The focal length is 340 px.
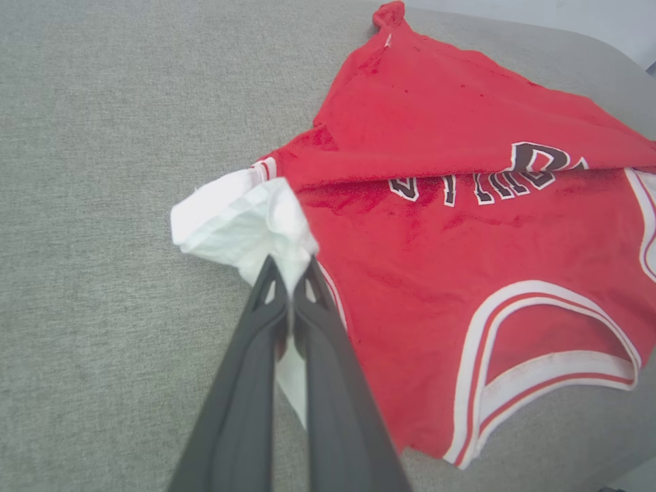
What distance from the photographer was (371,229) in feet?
0.70

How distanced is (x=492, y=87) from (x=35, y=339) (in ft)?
1.23

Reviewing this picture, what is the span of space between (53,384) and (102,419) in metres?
0.03

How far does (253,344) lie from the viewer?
7.1 cm

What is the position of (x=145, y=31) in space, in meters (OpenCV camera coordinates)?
(-0.152, -0.179, 0.257)

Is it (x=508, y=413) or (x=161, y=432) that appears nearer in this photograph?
(x=161, y=432)

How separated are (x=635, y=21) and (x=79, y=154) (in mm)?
1157

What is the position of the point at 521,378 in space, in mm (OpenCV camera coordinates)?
(112, 77, 203)

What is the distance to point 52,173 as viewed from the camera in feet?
0.58

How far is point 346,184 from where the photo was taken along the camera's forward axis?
21.8 centimetres

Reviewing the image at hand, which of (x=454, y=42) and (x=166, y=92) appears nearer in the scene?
(x=166, y=92)

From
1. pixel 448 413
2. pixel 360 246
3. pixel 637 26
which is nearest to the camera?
pixel 448 413

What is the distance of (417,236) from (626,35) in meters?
1.03

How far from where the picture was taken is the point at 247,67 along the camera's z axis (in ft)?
0.85

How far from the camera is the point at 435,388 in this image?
178 millimetres

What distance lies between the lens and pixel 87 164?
184mm

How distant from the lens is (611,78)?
1.446 ft

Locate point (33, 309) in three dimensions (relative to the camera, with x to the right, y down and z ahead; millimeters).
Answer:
(-141, 31, 146)

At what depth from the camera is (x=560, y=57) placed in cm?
42.9

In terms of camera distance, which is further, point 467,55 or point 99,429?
point 467,55

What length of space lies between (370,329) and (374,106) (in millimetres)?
167

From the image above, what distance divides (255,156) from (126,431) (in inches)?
6.54

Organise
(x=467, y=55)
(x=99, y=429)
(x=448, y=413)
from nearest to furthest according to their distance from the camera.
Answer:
(x=99, y=429) < (x=448, y=413) < (x=467, y=55)
